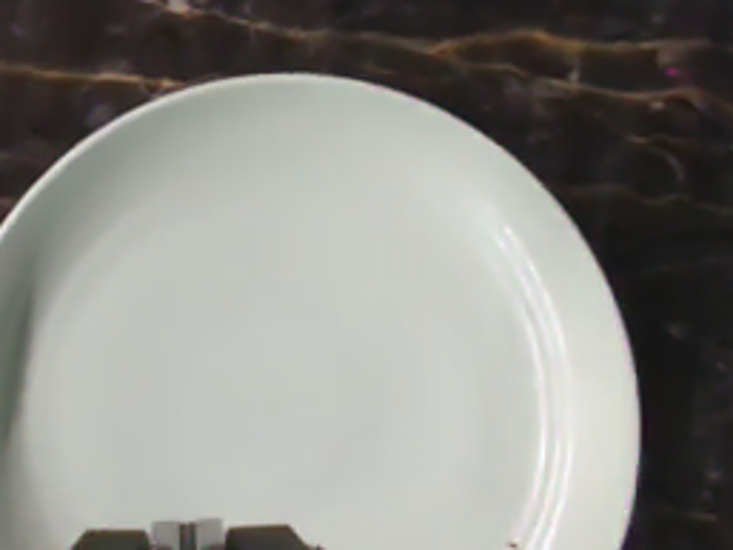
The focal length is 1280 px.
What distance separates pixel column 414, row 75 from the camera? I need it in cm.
40.0 cm
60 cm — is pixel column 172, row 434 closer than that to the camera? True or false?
true
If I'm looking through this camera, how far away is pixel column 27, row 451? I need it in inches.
14.3 in
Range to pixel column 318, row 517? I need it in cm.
38.7 cm
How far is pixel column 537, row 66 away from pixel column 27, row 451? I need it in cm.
19.5 cm
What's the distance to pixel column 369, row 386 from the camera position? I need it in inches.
15.4 in
